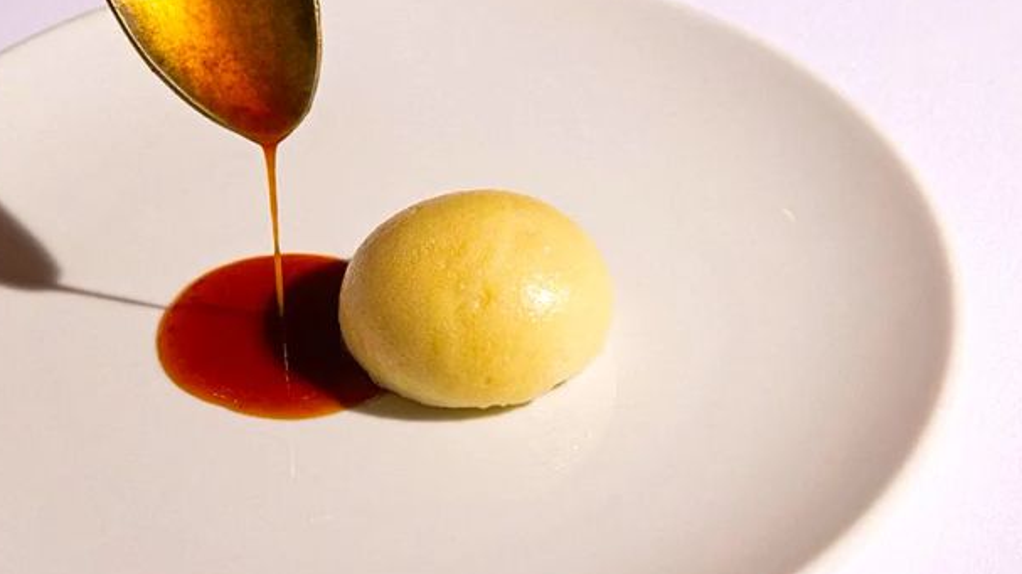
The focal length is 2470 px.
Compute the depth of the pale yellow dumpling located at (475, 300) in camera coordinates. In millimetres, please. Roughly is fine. 529 millimetres
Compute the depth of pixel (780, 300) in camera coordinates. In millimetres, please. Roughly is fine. 535 millimetres
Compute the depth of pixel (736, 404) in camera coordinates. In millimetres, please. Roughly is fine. 512 millimetres
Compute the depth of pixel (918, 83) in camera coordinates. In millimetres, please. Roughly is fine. 629 millimetres
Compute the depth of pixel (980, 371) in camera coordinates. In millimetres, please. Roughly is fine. 541 millimetres
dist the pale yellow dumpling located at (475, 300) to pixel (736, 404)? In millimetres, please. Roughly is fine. 60 millimetres
